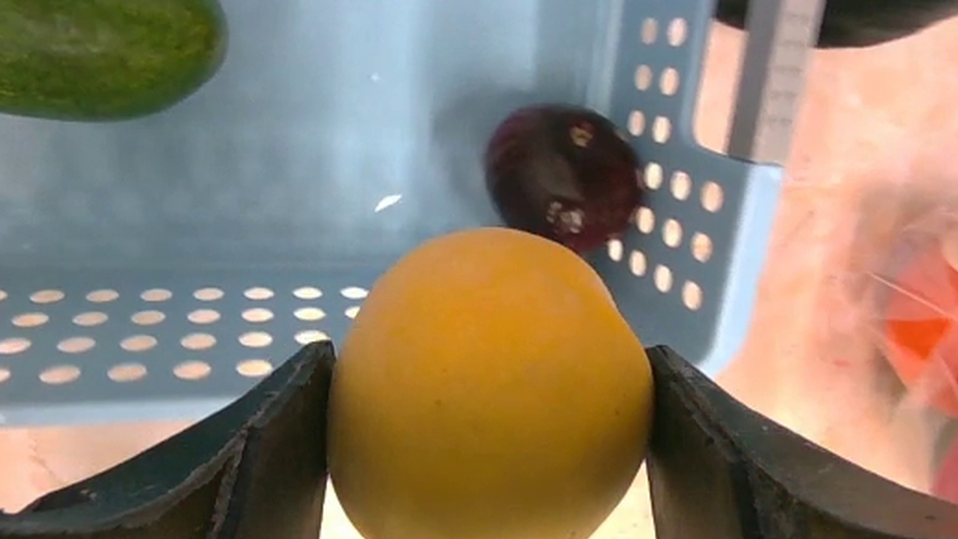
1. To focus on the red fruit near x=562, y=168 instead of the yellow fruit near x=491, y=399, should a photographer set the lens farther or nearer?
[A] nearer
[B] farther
[B]
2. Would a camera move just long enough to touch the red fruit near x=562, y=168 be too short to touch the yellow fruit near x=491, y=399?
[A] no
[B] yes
[A]
